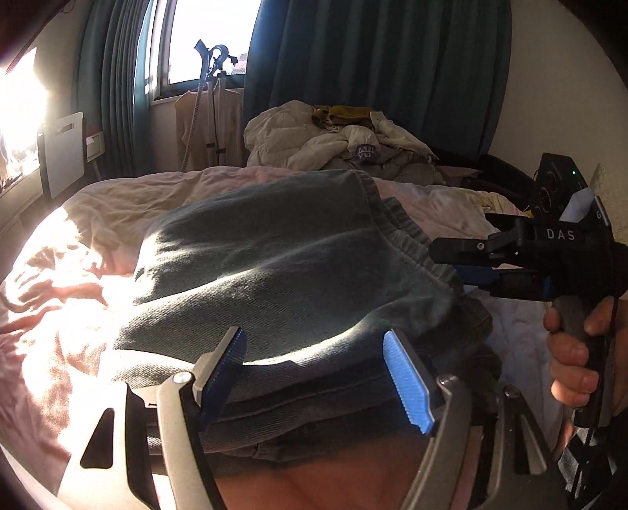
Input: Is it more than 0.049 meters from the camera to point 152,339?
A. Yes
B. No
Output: A.
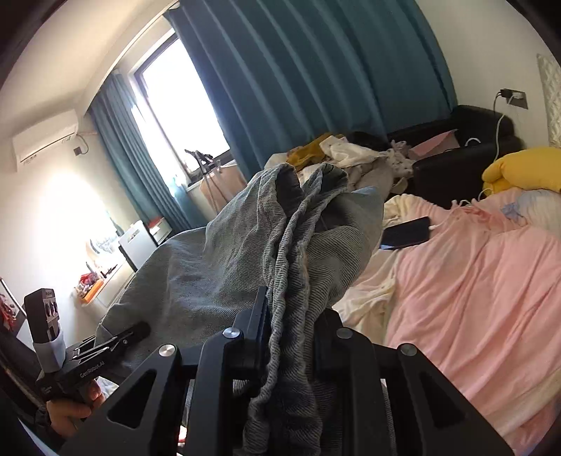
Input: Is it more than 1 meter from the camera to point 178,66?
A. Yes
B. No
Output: A.
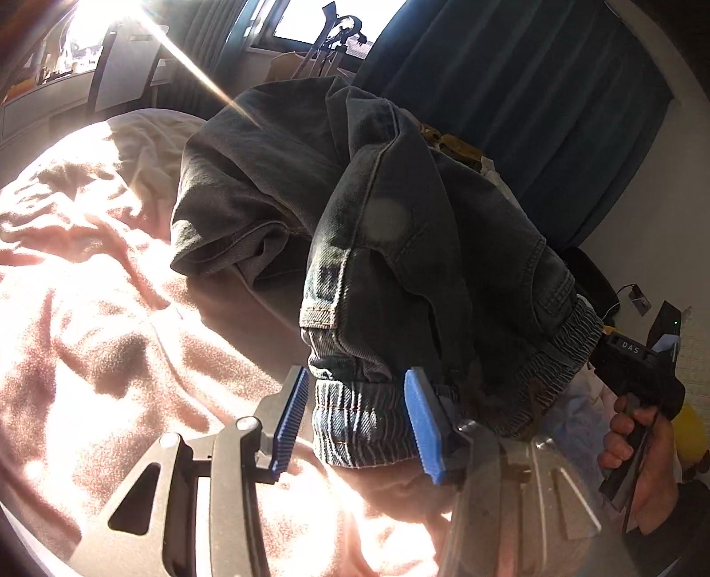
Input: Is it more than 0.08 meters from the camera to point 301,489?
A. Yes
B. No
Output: A.
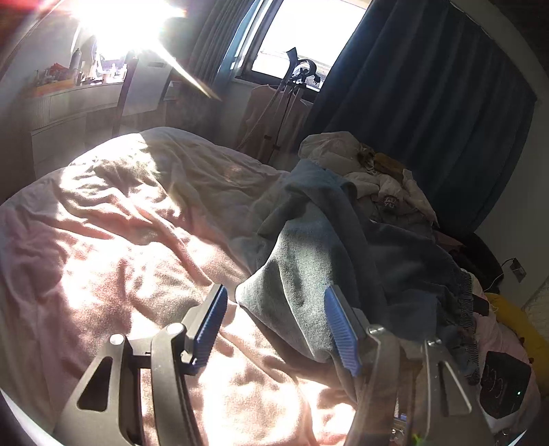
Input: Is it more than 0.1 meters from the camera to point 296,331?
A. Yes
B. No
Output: A.
